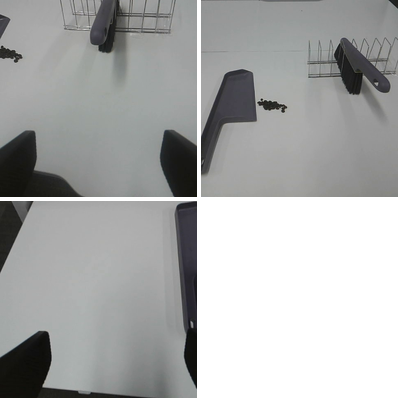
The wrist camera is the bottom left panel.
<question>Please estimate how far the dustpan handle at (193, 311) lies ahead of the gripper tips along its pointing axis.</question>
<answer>20.4 centimetres</answer>
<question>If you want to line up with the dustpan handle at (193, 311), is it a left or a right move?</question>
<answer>right</answer>
